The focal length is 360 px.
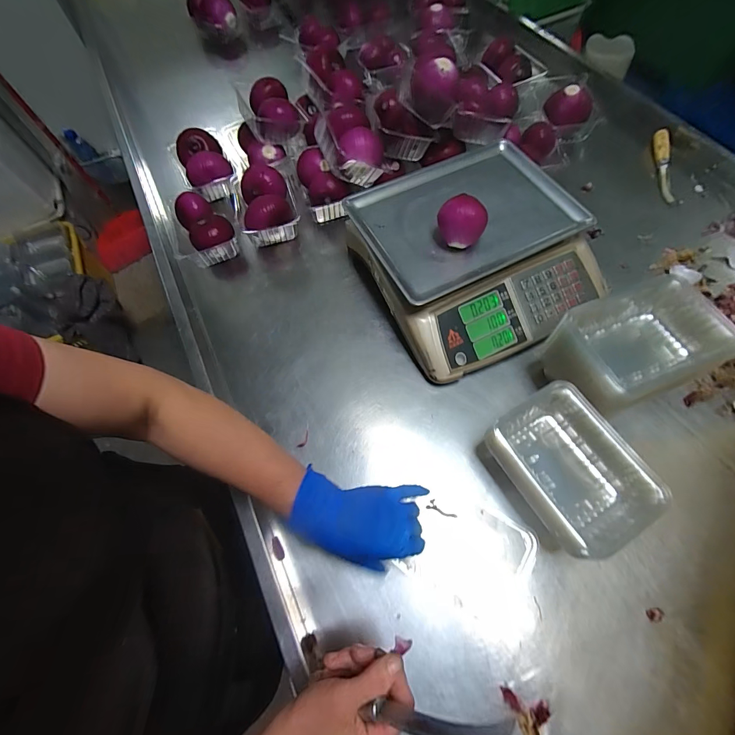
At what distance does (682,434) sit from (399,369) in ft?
1.46

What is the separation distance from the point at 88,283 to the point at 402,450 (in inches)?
64.92

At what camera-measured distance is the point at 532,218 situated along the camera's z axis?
0.61 metres

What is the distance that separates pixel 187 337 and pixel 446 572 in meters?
0.55

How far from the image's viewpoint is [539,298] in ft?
1.95

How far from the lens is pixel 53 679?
0.20 m

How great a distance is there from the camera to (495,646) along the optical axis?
434 mm

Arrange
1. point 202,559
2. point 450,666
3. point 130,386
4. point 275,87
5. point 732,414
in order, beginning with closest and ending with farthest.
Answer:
1. point 130,386
2. point 202,559
3. point 450,666
4. point 732,414
5. point 275,87

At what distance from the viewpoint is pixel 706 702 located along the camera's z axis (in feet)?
1.37

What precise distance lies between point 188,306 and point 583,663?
820mm

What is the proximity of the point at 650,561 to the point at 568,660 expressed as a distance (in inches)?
6.67

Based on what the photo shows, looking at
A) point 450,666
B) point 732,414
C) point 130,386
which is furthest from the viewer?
point 732,414

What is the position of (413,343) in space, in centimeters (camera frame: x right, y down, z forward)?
(7.3, -3.8, 57.7)

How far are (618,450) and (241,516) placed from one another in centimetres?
48.8

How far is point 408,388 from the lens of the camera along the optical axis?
0.58m

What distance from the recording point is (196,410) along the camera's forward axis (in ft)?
1.23

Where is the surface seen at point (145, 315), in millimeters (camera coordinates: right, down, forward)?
(-1292, -304, 2105)

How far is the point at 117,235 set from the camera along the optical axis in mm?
2111

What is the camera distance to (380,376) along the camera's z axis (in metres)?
0.59

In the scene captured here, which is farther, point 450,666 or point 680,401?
point 680,401

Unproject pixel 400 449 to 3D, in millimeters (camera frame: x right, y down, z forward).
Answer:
(49, 124, 543)

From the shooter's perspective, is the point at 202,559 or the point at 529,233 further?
the point at 529,233

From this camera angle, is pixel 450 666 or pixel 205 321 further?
pixel 205 321
